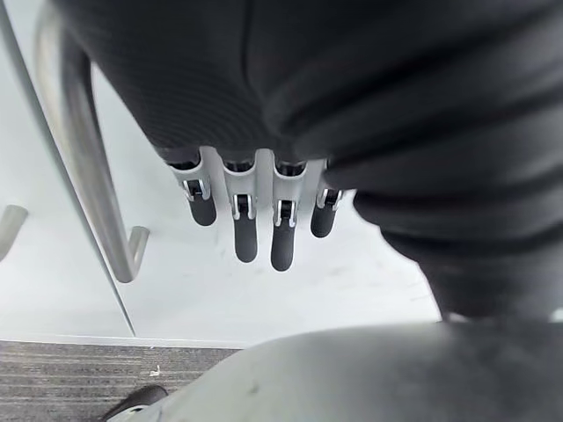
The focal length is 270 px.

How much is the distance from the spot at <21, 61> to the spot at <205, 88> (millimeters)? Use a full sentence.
The spot at <21, 61> and the spot at <205, 88> sit about 109mm from each other.
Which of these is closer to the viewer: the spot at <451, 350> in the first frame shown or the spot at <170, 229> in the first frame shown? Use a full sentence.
Looking at the spot at <451, 350> in the first frame shown and the spot at <170, 229> in the first frame shown, the camera sits closer to the spot at <451, 350> in the first frame shown.
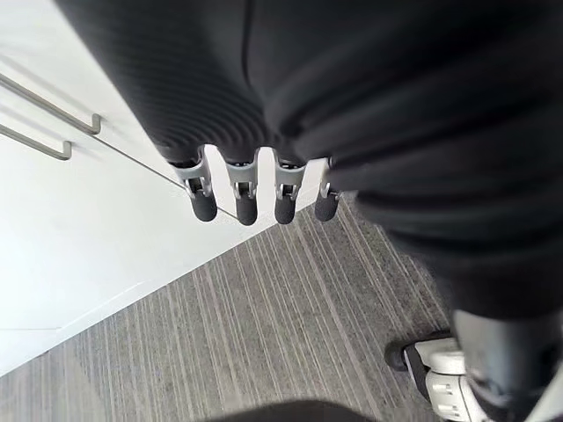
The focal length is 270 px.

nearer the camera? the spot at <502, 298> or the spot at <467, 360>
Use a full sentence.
Weighing the spot at <502, 298> against the spot at <467, 360> for camera distance, the nearer is the spot at <502, 298>.
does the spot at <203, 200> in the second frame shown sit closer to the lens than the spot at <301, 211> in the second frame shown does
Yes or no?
Yes
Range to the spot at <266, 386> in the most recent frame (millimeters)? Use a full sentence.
The spot at <266, 386> in the most recent frame has a depth from the camera of 527mm.
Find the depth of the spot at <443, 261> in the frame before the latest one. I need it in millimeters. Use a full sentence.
The range from the camera to the spot at <443, 261> in the frame before the latest one is 68mm.
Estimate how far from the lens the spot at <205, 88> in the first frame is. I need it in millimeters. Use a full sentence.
From where the picture was taken, the spot at <205, 88> in the first frame is about 57mm away.
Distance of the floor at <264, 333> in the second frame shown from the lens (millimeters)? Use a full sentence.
The estimated depth of the floor at <264, 333> in the second frame shown from the camera is 557mm.
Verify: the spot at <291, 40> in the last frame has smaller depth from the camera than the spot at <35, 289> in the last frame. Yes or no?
Yes
